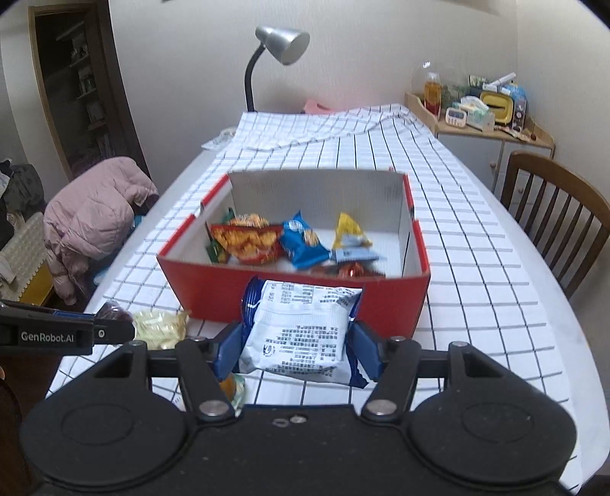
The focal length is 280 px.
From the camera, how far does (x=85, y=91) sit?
6.411 ft

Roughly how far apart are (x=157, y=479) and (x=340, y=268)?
0.300 meters

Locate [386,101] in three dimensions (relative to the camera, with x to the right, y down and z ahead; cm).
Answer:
(36.5, -67.4, 103.6)

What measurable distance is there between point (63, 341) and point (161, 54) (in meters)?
1.322

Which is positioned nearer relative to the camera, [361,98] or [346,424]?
[346,424]

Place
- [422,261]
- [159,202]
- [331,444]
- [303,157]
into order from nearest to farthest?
[331,444]
[422,261]
[159,202]
[303,157]

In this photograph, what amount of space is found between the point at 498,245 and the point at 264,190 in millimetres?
406

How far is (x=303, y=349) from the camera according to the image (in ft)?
0.426

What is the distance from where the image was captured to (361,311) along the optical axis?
26.8 cm

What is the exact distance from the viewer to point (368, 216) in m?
0.438

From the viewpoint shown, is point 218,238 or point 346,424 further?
point 218,238

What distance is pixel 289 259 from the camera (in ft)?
1.372

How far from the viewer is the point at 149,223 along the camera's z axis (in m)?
0.562

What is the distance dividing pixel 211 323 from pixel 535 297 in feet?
1.513

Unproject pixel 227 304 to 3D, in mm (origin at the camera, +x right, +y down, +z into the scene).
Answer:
(-81, 49, 309)

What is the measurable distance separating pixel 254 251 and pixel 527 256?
0.447 metres

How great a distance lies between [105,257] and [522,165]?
5.150ft

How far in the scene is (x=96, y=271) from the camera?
93.5cm

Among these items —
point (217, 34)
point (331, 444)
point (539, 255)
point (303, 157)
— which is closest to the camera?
point (331, 444)

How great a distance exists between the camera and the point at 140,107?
1.055 meters

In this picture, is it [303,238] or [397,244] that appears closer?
[303,238]

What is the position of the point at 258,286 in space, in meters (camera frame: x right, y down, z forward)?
(-0.023, 0.014, 0.156)

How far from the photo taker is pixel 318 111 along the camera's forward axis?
1.040 meters
